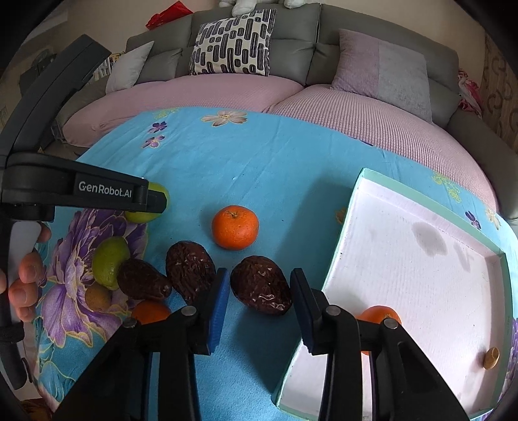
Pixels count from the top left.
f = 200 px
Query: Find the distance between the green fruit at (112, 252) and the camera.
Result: Roughly 0.136 metres
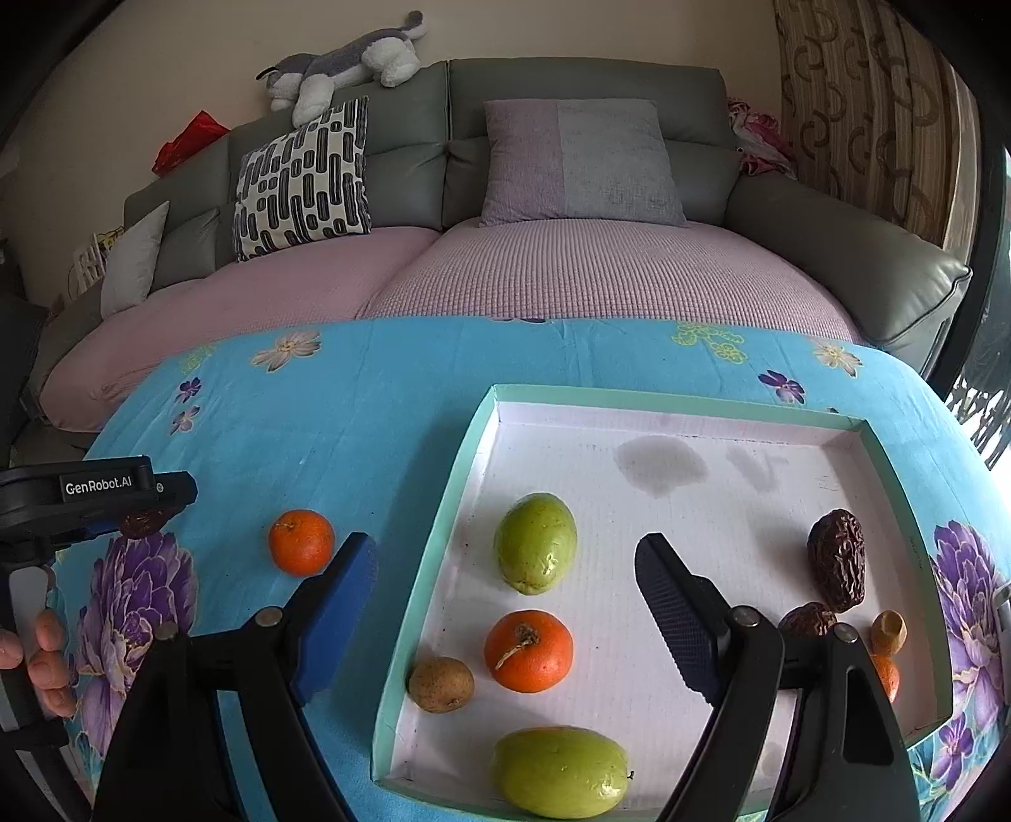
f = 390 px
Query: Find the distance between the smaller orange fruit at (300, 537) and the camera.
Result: Roughly 0.179 metres
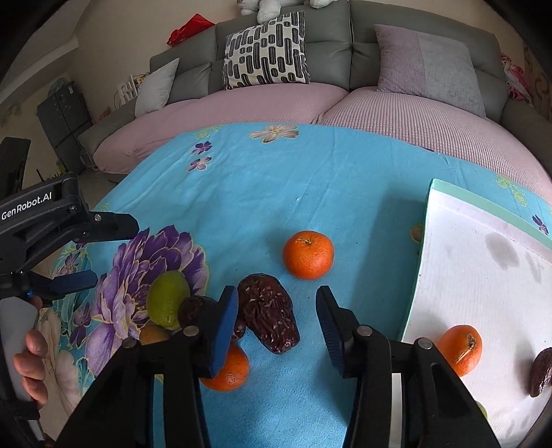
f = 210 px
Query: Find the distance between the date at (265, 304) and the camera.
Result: Roughly 0.126 metres
